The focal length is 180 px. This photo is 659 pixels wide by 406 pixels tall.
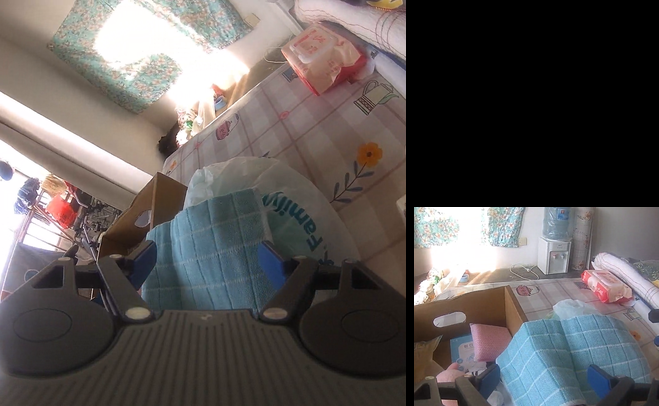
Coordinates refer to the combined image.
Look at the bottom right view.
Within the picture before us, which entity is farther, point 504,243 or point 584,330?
point 504,243

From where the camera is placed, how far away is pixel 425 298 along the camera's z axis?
136.1cm

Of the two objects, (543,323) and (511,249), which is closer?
(543,323)

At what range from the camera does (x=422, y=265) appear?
152.7cm

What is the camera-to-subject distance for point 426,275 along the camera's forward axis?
1.492 metres

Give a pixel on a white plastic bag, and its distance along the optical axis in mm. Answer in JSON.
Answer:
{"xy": [570, 306], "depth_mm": 318}

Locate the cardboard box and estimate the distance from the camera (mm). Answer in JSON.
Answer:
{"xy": [423, 311], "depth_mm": 332}

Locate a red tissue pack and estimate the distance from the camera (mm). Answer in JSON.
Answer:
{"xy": [608, 285], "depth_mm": 521}

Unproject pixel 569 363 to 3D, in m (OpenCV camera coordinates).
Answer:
(0.041, 0.071, 0.213)

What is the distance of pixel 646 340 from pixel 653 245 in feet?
7.651

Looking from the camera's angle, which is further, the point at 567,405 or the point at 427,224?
the point at 427,224

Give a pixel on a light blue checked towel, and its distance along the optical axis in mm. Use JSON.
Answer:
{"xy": [565, 343], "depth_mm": 242}

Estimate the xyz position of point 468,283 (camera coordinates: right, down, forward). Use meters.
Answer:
(-0.652, -0.234, 1.624)

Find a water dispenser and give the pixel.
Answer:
[553,257]

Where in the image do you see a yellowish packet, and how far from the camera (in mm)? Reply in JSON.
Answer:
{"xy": [418, 358], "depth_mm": 282}

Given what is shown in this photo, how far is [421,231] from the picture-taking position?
132.6 cm

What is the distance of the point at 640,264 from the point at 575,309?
18.35 inches

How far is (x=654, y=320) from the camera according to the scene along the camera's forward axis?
0.183 meters

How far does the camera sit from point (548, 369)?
19.2 cm

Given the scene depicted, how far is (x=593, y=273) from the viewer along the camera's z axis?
59.3cm

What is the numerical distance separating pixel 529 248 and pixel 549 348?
175.1 cm

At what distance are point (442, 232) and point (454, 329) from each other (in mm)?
1489

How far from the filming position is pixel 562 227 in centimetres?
156.2
